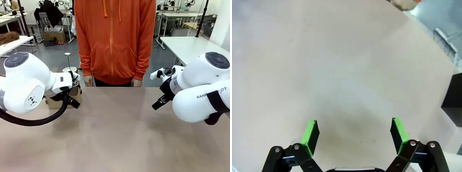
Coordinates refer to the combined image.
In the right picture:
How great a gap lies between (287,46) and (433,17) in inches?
72.82

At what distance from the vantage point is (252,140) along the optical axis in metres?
0.22

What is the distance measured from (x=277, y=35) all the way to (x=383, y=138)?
320 mm

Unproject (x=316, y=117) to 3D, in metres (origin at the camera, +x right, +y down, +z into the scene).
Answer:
(-0.059, 0.055, 0.240)

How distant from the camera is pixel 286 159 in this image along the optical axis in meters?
0.09

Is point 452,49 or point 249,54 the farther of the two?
point 452,49

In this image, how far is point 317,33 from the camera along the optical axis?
25.6 cm

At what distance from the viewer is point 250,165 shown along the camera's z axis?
0.21 m

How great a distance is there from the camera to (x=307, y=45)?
0.25 meters

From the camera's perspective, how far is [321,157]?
0.23m

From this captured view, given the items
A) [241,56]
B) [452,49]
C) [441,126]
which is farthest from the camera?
[452,49]

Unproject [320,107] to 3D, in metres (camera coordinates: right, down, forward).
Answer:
(-0.050, 0.036, 0.243)

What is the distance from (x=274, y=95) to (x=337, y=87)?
0.13 meters

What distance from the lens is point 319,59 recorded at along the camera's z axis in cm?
25.1

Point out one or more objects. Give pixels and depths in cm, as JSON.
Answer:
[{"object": "black box", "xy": [453, 100], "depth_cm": 24.5}]

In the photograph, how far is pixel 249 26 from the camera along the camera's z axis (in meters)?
0.24

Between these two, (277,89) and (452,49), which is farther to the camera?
(452,49)

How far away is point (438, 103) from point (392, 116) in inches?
5.62
